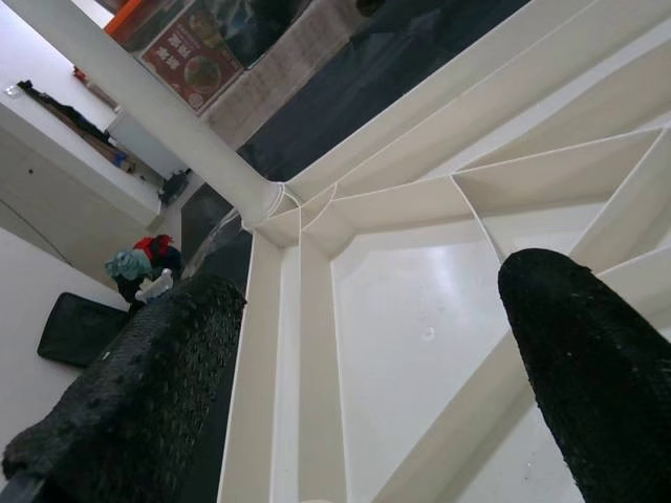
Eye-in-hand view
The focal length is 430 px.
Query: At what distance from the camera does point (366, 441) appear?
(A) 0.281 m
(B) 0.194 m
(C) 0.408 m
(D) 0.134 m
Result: B
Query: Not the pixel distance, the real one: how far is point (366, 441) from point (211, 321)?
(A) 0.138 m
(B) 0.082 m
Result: A
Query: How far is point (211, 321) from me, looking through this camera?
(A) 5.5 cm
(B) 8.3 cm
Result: B
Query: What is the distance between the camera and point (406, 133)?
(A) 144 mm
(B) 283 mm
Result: B
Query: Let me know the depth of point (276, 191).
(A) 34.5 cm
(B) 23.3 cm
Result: A
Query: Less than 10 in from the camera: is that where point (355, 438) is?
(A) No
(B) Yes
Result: B
